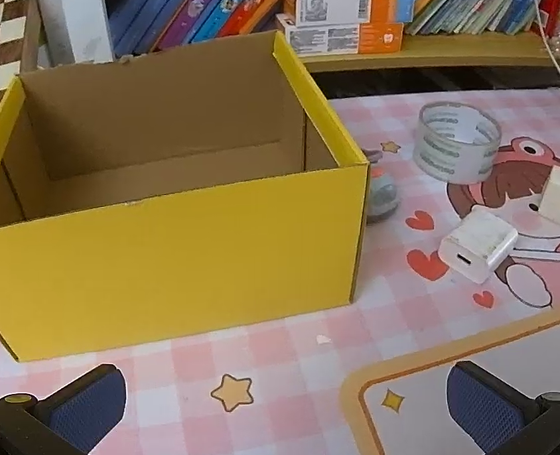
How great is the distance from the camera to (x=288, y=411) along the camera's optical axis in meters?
0.280

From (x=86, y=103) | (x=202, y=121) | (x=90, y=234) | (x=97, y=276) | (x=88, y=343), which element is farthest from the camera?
(x=202, y=121)

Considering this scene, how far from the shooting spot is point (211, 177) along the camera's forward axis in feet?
1.460

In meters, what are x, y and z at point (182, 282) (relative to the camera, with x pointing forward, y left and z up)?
(0.284, 0.057, -0.032)

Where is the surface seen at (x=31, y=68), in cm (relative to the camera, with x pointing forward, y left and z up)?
(44.5, 25.5, 16.5)

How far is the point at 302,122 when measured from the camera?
0.373 metres

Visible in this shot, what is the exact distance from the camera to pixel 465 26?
62.3cm

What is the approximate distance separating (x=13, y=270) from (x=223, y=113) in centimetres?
25.7

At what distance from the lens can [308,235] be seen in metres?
0.283

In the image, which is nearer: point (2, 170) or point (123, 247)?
point (123, 247)

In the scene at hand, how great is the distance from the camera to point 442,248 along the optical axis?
362mm

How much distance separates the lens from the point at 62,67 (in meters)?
0.380

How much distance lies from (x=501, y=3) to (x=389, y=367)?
572 millimetres

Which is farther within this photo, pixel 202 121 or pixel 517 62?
pixel 517 62

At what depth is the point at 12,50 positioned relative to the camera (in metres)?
0.419

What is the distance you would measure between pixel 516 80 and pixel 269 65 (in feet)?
1.577

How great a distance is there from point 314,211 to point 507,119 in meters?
0.381

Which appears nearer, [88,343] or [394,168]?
[88,343]

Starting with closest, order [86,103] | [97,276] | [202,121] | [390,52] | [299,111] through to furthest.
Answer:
[97,276], [299,111], [86,103], [202,121], [390,52]

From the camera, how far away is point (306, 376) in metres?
0.297

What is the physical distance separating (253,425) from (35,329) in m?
0.149

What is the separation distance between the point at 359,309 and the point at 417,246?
0.265ft

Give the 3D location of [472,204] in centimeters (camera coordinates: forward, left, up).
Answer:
(41.8, -17.1, 2.1)
